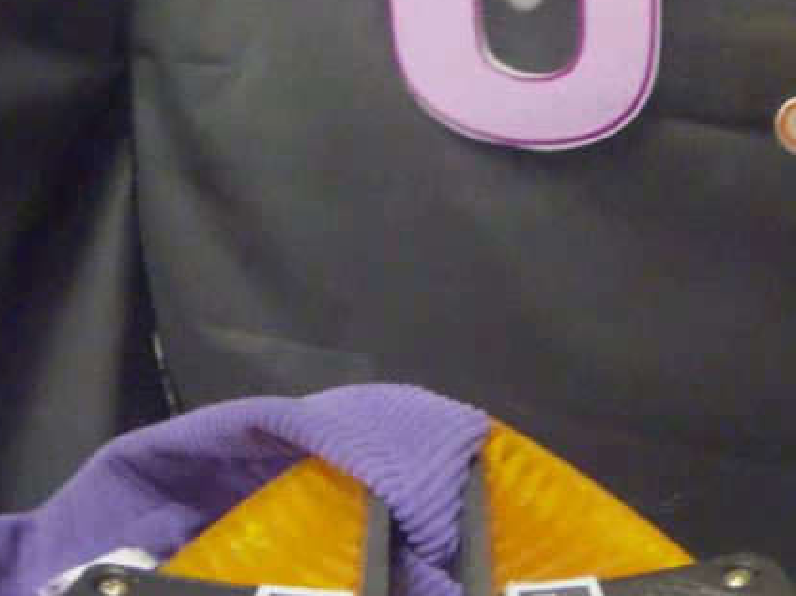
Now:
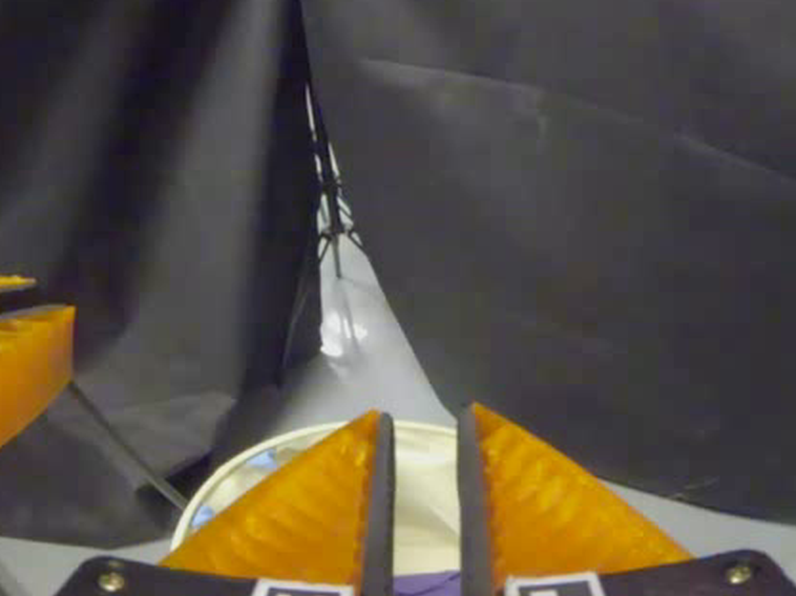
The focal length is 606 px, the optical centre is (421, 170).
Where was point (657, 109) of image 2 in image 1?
[477, 379]
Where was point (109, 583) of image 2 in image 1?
on the gripper
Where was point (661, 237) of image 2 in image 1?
hidden
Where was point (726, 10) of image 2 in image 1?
[538, 291]
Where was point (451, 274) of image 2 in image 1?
hidden
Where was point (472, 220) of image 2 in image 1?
hidden
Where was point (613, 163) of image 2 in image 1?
hidden
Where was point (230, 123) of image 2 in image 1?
[80, 369]
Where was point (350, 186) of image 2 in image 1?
hidden
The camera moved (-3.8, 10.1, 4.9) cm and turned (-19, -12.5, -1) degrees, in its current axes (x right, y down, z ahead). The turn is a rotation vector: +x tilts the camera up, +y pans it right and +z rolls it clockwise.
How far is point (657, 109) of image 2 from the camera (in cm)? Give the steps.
Same point in image 1: (477, 379)
Lens distortion: too large to triangulate
Depth by eye ~ 50.3 cm
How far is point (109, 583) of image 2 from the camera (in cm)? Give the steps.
Same point in image 1: it moves with the camera, so can't triangulate
Depth by eye ~ 5.5 cm
